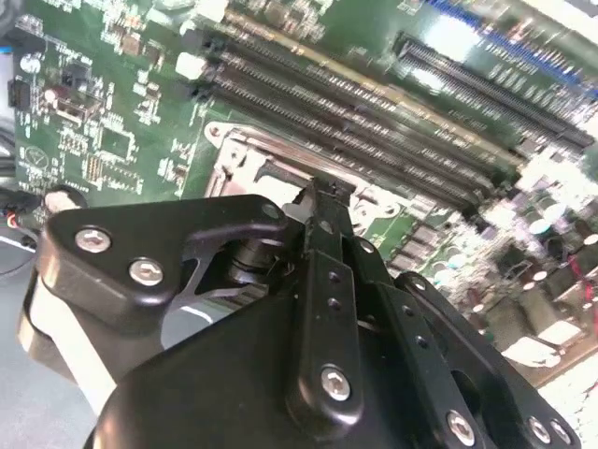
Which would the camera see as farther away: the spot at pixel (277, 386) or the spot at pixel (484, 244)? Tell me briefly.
The spot at pixel (484, 244) is deeper.
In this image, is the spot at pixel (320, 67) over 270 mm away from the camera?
no
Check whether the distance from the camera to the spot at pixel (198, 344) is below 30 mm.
no
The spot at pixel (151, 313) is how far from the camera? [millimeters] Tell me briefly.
It's roughly 67 mm from the lens.
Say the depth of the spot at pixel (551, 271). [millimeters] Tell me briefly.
It's roughly 199 mm from the lens.
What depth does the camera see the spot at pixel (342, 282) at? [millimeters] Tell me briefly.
The depth is 91 mm.
